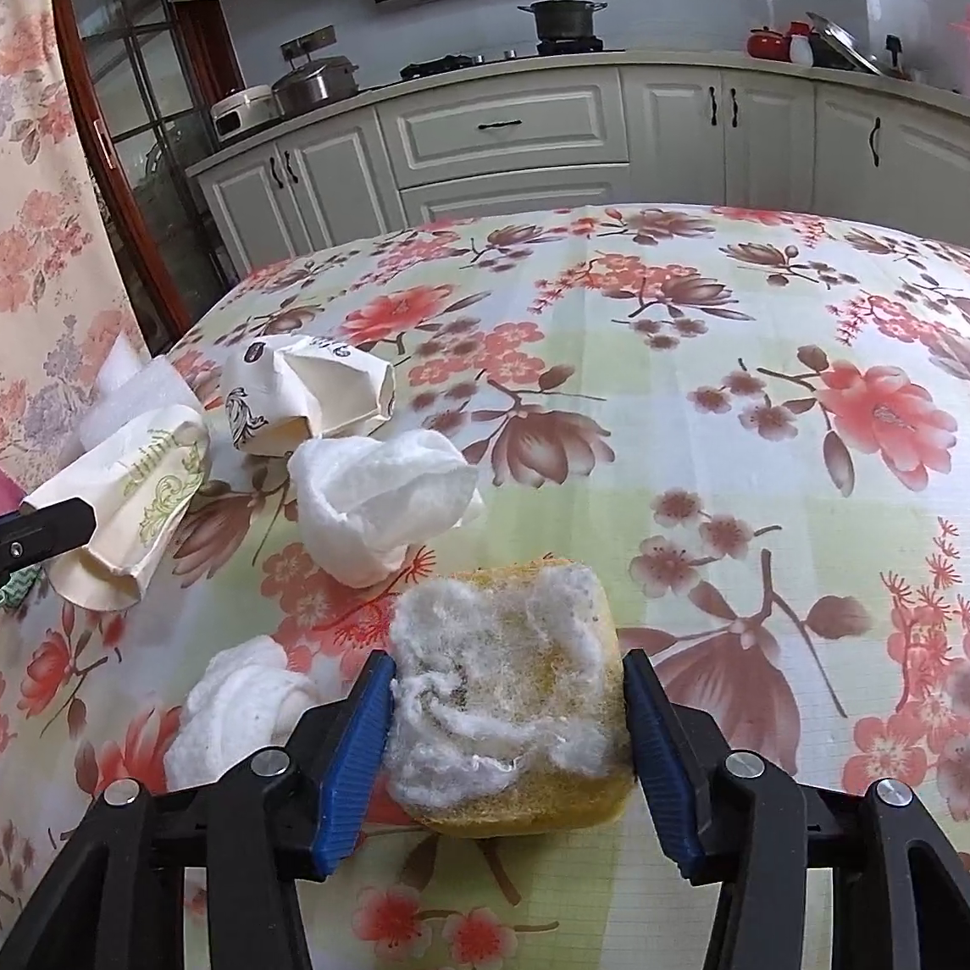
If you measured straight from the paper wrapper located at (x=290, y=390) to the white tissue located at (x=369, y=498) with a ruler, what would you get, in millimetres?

87

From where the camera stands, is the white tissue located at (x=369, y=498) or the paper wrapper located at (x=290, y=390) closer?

white tissue

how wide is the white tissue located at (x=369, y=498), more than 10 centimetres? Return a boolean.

false

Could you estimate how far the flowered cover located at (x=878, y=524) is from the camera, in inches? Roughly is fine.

6

